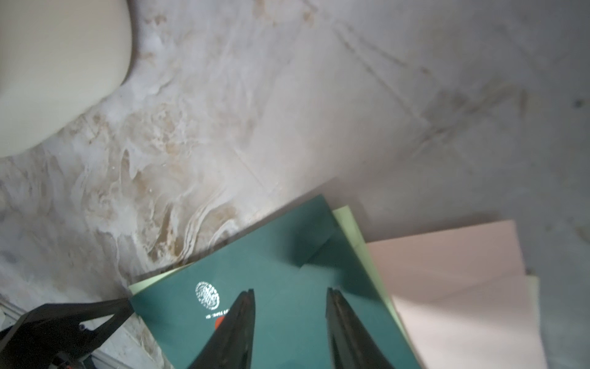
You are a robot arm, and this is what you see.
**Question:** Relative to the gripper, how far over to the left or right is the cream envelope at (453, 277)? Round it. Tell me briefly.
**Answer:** Estimate: 0.07 meters to the right.

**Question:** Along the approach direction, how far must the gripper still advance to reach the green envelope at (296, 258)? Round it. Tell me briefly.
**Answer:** Around 0.02 meters to go.

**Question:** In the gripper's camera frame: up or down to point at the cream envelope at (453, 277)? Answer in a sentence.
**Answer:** Move the hand up.

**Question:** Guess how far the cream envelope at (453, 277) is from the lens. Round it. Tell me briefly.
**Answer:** Approximately 0.09 meters.

